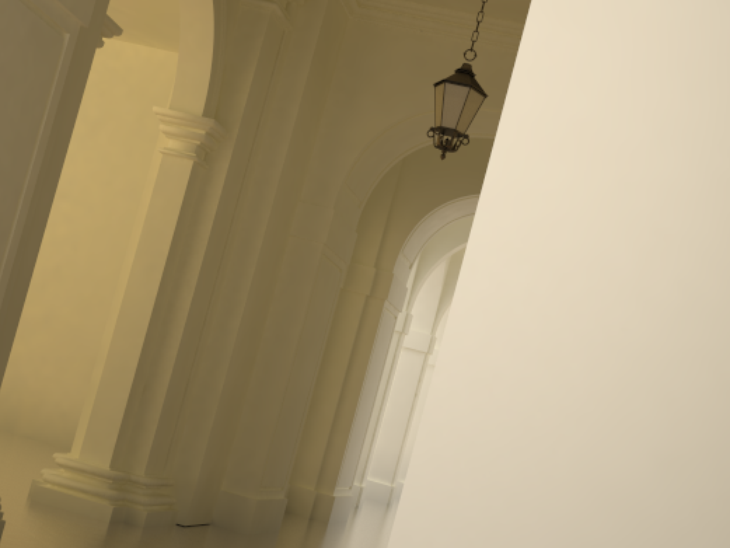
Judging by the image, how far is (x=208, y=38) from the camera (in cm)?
1280

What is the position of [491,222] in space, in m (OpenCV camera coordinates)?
(0.12, -0.05, 1.17)

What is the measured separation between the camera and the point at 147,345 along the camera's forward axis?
12.9 m

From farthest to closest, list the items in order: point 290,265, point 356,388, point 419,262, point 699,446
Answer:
point 419,262 > point 356,388 > point 290,265 > point 699,446

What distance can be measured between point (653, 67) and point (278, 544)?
44.1 ft

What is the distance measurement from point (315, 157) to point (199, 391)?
325cm

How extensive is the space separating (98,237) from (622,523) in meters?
19.6

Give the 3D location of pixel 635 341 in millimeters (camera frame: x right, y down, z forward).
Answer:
(250, 62, 1128)

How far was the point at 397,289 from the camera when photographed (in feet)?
64.5

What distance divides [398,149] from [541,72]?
14.7 metres

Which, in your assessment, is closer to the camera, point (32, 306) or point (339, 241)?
point (339, 241)

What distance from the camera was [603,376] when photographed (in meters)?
1.13

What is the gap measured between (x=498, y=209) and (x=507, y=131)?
0.08 metres

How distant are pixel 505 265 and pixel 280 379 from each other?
13.5 meters

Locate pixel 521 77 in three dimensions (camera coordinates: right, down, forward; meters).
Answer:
(0.15, -0.19, 1.19)

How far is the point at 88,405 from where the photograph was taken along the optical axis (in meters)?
13.1

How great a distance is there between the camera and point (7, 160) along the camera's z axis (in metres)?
7.38

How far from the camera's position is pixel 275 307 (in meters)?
14.7

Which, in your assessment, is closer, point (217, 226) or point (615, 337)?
point (615, 337)

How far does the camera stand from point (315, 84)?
14481 mm

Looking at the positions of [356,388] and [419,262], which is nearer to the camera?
[356,388]

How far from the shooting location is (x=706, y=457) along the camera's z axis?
110 centimetres

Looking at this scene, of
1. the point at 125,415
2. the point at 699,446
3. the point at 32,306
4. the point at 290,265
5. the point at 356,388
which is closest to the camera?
the point at 699,446
